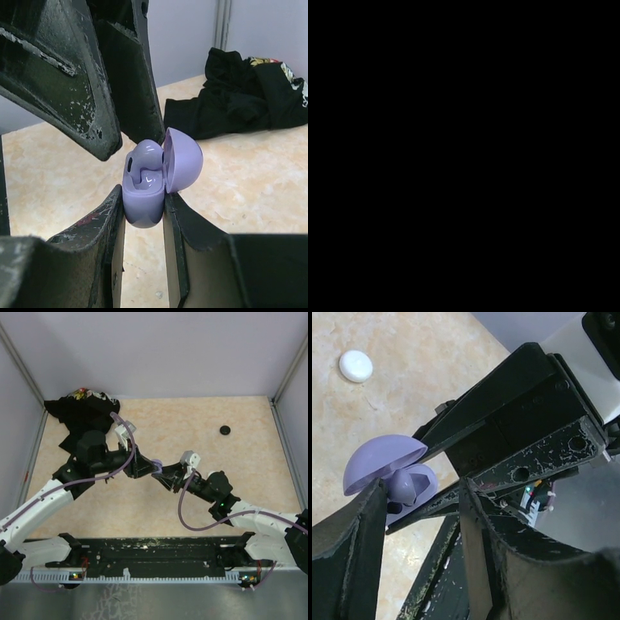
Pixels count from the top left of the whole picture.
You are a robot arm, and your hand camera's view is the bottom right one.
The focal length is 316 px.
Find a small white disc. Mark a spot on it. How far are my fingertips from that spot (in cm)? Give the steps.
Where the fingertips would meet: at (423, 485), depth ≈ 14.9 cm
Small white disc: at (356, 365), depth ≈ 45.3 cm
Ahead = object depth − fingertip depth = 45.3 − 14.9 = 30.4 cm
Right of the fingertips ≈ -9.6 cm
Down from the fingertips ≈ -13.4 cm
Total distance = √(ahead² + right² + down²) = √(30.4² + (-9.6)² + (-13.4)²) = 34.6 cm
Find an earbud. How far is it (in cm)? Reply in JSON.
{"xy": [404, 485], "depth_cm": 15.3}
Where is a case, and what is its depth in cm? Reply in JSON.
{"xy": [385, 463], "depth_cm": 14.3}
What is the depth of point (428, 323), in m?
0.595
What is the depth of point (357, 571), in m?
0.078
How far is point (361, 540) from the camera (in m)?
0.087
